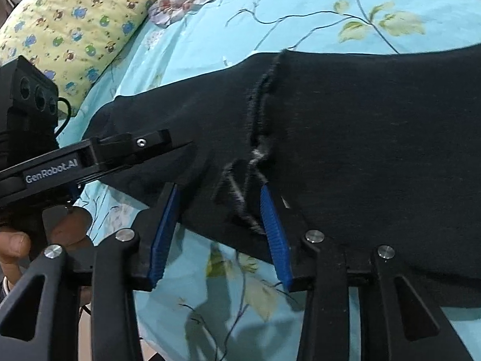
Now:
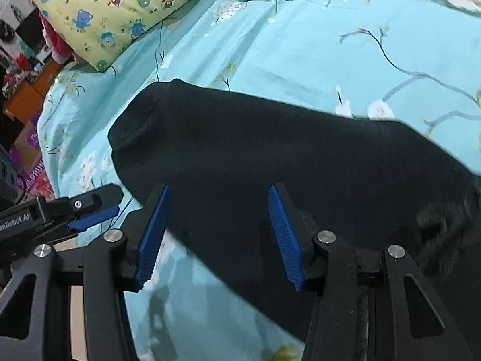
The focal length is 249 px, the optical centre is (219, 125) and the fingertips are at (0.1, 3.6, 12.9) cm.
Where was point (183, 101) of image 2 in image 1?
[123, 107]
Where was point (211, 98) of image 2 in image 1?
[141, 98]
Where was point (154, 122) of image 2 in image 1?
[108, 128]
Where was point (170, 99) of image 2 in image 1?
[114, 109]
